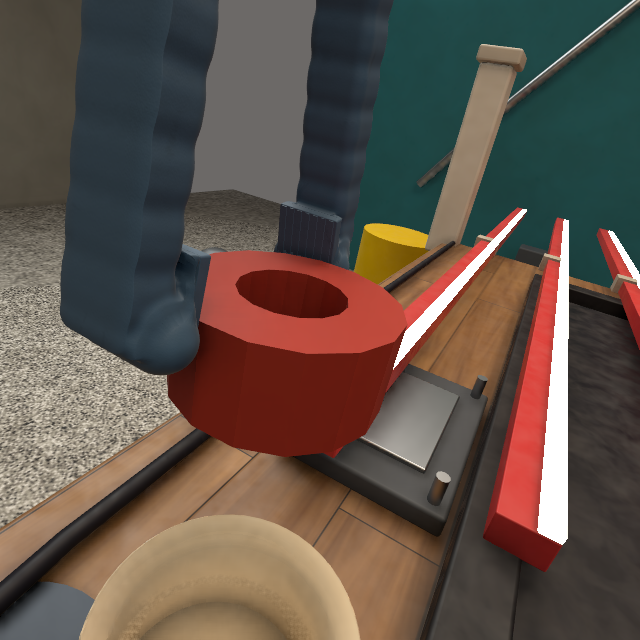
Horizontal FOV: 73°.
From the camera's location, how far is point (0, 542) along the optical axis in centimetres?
38.8

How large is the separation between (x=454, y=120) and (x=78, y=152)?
3691 millimetres

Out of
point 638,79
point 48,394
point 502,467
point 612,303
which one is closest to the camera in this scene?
point 502,467

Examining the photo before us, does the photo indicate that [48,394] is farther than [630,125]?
No

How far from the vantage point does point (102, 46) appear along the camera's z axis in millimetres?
119

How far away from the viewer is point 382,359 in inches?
7.03

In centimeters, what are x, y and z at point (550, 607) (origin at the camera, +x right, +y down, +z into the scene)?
(21.5, 26.8, 40.4)

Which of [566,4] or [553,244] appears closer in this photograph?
[553,244]

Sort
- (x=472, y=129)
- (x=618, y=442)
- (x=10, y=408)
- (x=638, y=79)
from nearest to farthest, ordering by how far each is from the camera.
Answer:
(x=618, y=442), (x=472, y=129), (x=10, y=408), (x=638, y=79)

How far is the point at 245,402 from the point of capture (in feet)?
0.547

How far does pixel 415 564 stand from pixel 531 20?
3611 millimetres

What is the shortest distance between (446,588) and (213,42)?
0.408 m

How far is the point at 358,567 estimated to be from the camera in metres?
0.431

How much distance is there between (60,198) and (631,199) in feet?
16.009

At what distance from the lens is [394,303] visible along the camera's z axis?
0.709 ft

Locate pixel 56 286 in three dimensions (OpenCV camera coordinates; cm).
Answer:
(-166.8, -21.2, 274.6)

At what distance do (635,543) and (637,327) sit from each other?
0.689 m

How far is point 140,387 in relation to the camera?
79.39 inches

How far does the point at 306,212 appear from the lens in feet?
0.802

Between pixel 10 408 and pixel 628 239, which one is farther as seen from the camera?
pixel 628 239

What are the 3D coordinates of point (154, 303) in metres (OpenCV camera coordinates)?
(-0.053, -0.005, 0.140)

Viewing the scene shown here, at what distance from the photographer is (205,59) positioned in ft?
0.404

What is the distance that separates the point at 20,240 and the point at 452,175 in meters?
3.221
